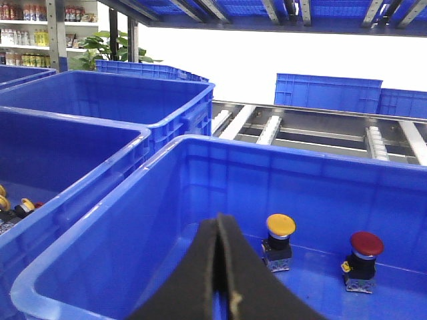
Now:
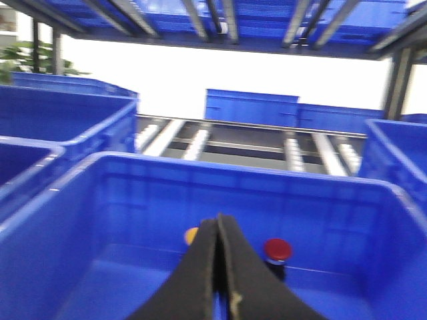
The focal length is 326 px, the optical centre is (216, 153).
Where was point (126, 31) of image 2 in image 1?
[196, 17]
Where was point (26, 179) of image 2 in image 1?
[120, 158]
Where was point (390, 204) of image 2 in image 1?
out of view
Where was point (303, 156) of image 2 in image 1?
[387, 146]
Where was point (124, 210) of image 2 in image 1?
[204, 192]
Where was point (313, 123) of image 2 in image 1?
[396, 109]
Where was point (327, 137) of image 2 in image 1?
[414, 125]
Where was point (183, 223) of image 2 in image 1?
[264, 209]
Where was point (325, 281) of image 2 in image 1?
[417, 281]
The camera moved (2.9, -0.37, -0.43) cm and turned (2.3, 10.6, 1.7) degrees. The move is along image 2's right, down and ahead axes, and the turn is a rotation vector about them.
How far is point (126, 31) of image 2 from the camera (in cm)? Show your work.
Same point in image 1: (196, 17)
Lens distortion: small
With the camera's turn undone = (196, 17) rotated by (-2.3, -10.6, -1.7) degrees = (131, 30)
Parallax in x = 131 - 126 = 5 px, too small to triangulate
Depth by eye: about 140.9 cm
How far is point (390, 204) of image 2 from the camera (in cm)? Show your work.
Same point in image 1: out of view, so can't triangulate
Depth by eye: about 40.6 cm
